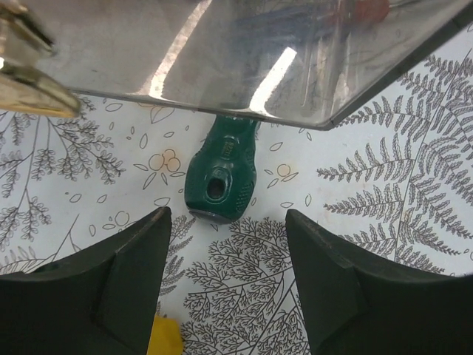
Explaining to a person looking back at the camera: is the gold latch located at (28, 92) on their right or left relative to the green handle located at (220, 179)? right
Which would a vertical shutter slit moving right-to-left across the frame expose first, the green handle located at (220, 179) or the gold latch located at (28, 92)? the green handle
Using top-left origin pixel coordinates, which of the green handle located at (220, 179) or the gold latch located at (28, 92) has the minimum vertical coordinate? the gold latch
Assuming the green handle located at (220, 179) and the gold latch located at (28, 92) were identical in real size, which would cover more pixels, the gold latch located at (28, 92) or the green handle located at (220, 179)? the gold latch
